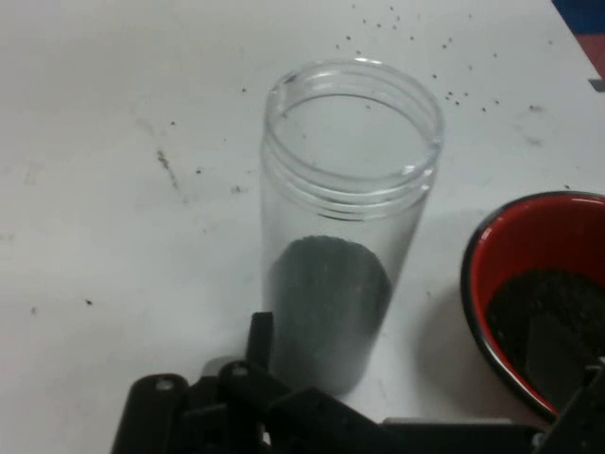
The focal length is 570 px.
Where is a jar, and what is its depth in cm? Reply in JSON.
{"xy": [350, 207], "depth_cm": 18.7}
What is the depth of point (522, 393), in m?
0.265
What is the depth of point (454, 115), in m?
0.468
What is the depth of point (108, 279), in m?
0.356
